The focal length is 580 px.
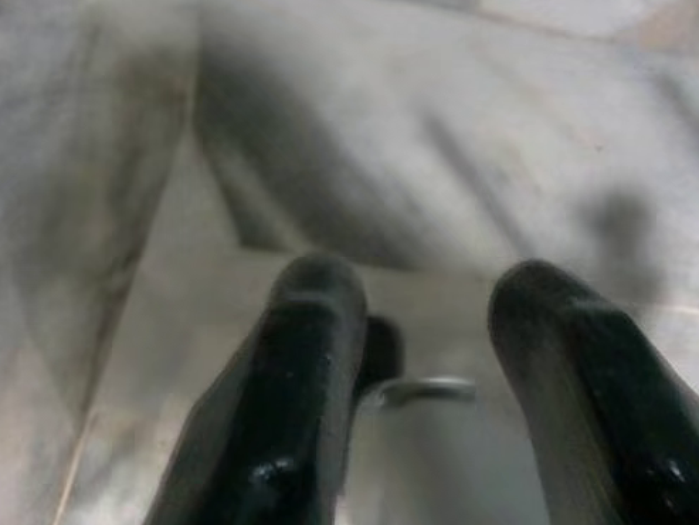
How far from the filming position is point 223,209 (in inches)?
25.14

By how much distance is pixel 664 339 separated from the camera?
2.207ft

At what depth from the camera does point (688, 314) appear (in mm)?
677

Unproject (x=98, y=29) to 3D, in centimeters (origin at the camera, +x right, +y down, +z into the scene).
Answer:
(-27.3, -25.5, 63.7)

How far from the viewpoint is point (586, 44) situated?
2.199 ft

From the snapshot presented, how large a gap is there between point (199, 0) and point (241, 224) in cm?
25.4

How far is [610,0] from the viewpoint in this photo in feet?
2.22

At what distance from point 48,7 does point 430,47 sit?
422 millimetres

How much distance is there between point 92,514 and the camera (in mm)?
631

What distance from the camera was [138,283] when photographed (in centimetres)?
63.3

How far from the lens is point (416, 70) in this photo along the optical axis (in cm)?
65.3

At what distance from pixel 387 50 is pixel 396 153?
0.395 ft

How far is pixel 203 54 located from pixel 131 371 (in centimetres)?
35.0

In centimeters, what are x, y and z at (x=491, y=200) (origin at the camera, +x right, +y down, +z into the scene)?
(16.5, -7.2, 65.8)

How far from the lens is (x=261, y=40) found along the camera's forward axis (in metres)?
0.64

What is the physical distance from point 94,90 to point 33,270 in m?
0.20

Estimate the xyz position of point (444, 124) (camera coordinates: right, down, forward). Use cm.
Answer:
(11.0, -16.0, 65.5)

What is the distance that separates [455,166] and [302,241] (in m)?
0.20
